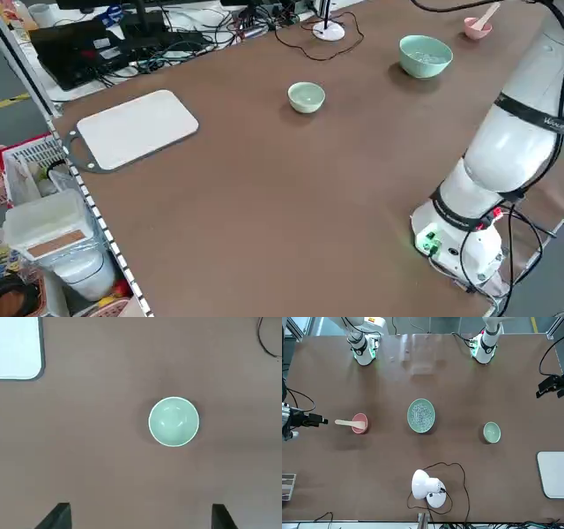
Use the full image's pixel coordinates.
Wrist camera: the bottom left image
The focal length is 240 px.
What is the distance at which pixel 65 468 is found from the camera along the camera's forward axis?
0.66 m

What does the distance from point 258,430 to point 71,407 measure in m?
0.49

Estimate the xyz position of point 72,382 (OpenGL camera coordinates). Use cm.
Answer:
(-17.2, 10.2, -62.0)

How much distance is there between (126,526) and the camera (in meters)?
0.68

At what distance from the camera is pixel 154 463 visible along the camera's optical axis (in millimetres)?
643

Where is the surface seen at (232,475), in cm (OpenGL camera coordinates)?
(25.0, -14.3, -63.4)

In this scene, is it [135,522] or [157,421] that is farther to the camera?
[135,522]

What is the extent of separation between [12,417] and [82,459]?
212mm

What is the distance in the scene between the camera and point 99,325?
59.5 cm

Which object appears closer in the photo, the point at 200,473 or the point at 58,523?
the point at 58,523

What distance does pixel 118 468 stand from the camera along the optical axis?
0.65 metres

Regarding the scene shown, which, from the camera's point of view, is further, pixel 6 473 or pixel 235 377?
pixel 6 473

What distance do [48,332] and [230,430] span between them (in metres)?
0.52

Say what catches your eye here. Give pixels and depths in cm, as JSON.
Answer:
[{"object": "small green bowl", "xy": [174, 421], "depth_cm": 60.7}]

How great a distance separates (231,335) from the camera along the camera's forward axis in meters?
0.58

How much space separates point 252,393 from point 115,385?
0.35m

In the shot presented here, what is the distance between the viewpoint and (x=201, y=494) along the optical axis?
2.127 feet

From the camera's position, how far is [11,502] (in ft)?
2.24
